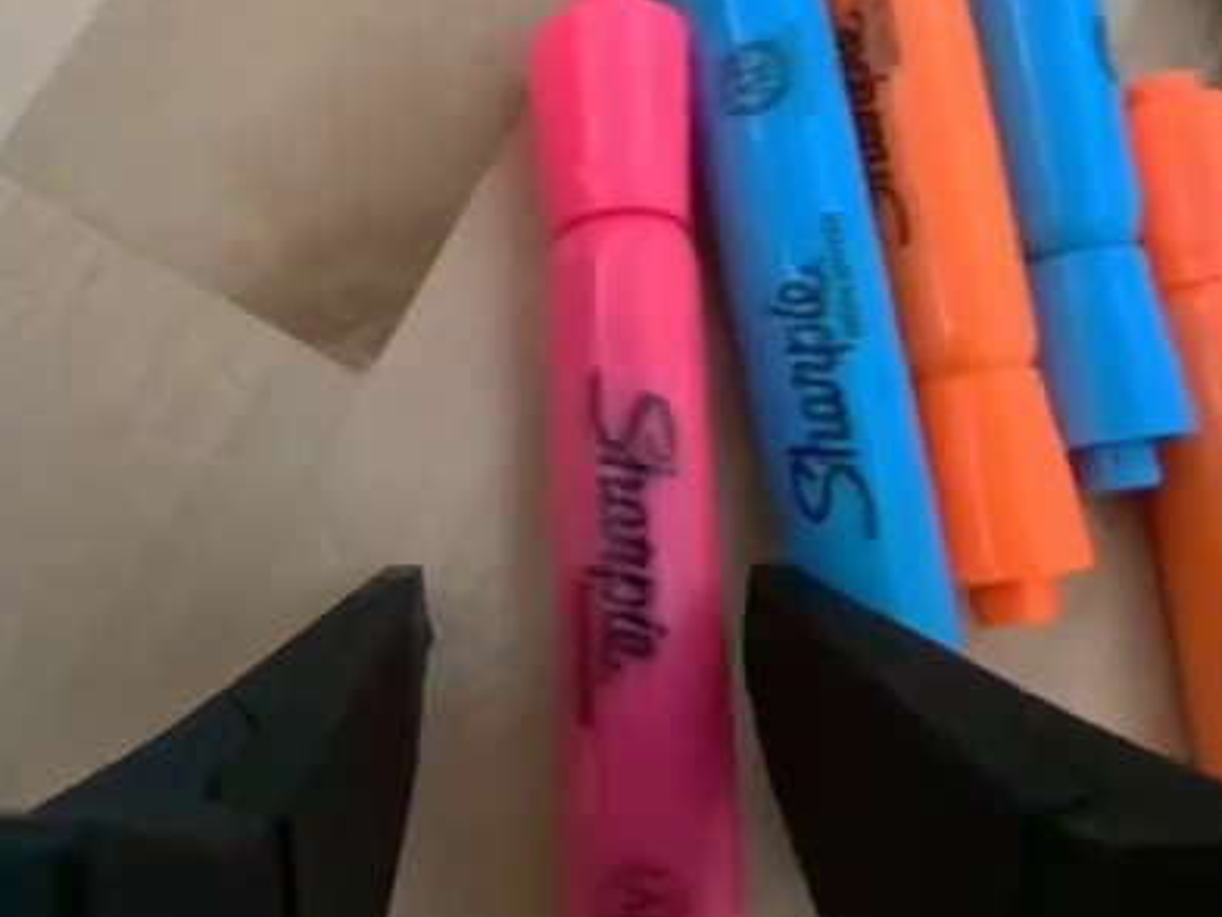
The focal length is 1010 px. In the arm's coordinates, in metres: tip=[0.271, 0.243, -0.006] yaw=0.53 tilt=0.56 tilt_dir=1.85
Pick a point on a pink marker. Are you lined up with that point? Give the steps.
Pink marker: at (634, 519)
Where the gripper would land: (574, 603)
Gap right in the image ≈ 0.004 m
Gap up in the image ≈ 0.008 m
Image right, in the arm's axes = (cos(yaw), sin(yaw)) = (cos(0.53), sin(0.53)) = (0.863, 0.506)
Image up, in the arm's axes = (-sin(yaw), cos(yaw)) = (-0.506, 0.863)
Move = gap right × image right + gap up × image up = 0.004 × (0.863, 0.506) + 0.008 × (-0.506, 0.863) = (-0.001, 0.009) m
New position = tip + move = (0.271, 0.243) + (-0.001, 0.009) = (0.270, 0.252) m
Length of the move = √((-0.001)² + 0.009²) = 0.009 m
Lined up (within 0.02 m)? 0.009 < 0.02, so yes
